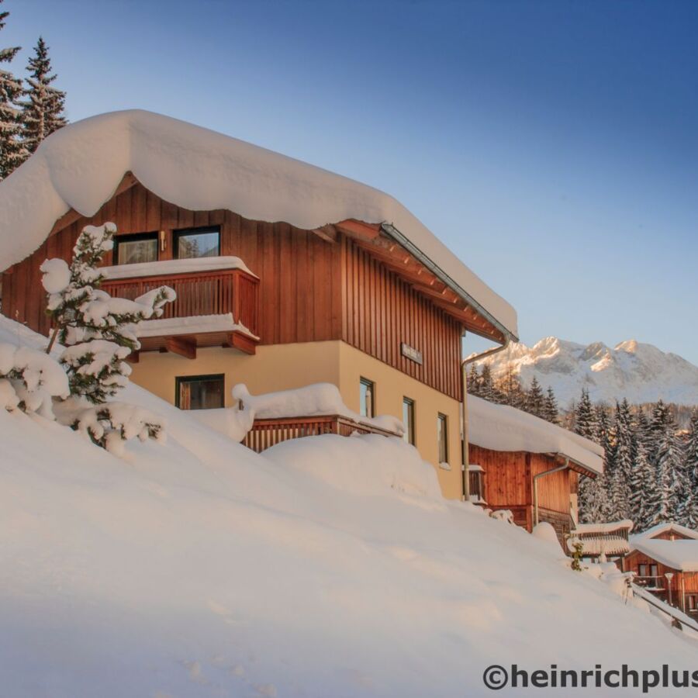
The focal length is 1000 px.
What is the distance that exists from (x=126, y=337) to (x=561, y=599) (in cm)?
600

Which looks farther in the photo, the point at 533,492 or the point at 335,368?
the point at 533,492

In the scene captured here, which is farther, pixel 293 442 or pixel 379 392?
pixel 379 392

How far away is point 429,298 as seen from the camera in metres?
24.4

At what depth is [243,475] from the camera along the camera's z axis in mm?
11125

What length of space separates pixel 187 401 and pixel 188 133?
5.22 meters

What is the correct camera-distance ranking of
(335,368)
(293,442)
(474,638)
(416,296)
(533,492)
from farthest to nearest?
(533,492)
(416,296)
(335,368)
(293,442)
(474,638)

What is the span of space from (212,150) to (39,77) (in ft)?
85.4

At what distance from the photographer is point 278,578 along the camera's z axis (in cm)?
782

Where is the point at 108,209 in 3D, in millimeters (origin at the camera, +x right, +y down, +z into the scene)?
(-5120, -2986, 21375)

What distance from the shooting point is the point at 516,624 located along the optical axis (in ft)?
31.6

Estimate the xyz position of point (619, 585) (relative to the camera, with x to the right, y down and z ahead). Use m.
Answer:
(5.38, 4.71, 19.94)

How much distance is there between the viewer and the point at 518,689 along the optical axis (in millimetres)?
7793

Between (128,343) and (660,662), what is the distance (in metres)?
6.60

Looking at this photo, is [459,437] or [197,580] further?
[459,437]

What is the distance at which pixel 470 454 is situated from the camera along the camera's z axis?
31531 mm

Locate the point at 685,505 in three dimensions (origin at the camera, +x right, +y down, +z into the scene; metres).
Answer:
(25.71, 11.95, 76.62)

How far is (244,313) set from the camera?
18875mm

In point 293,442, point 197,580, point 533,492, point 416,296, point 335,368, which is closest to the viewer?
point 197,580

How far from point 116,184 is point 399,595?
42.8ft

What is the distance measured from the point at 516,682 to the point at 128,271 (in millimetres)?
13435

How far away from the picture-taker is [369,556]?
31.3 ft

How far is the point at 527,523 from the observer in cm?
3048
